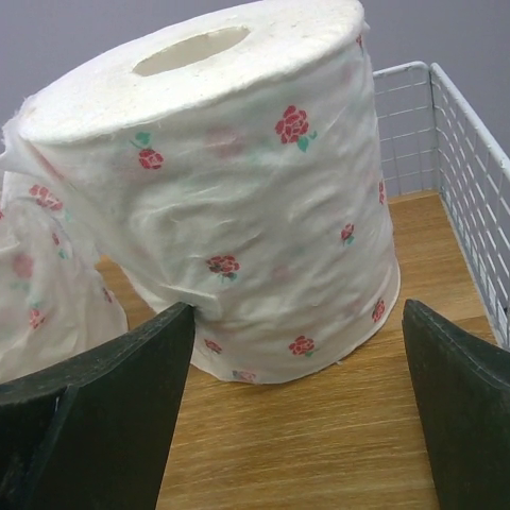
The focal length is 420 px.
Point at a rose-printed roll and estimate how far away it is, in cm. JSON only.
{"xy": [259, 201], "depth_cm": 10.9}
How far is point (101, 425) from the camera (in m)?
0.083
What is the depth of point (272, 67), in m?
0.095
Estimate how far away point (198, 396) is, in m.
0.169
